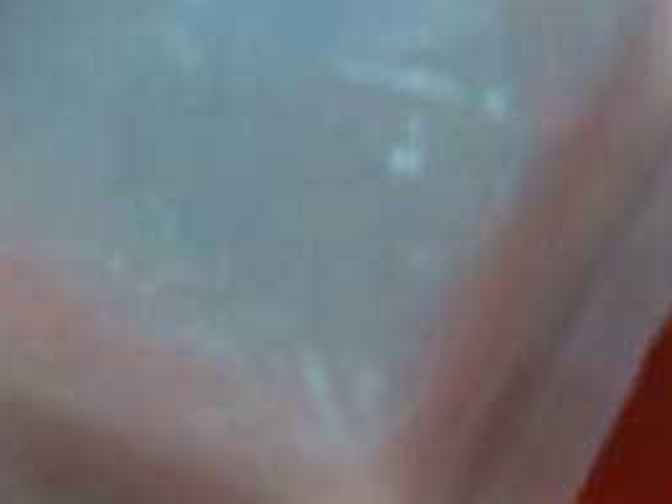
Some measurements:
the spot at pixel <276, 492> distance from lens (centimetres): 9.5
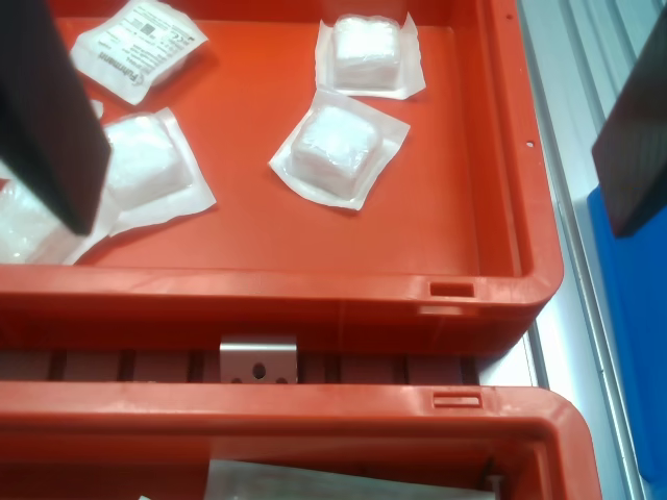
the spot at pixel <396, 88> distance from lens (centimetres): 47.3
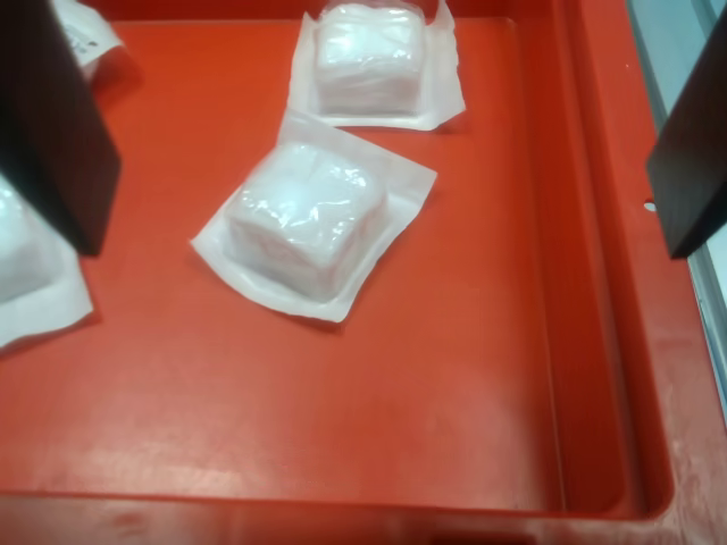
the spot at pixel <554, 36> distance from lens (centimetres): 26.4
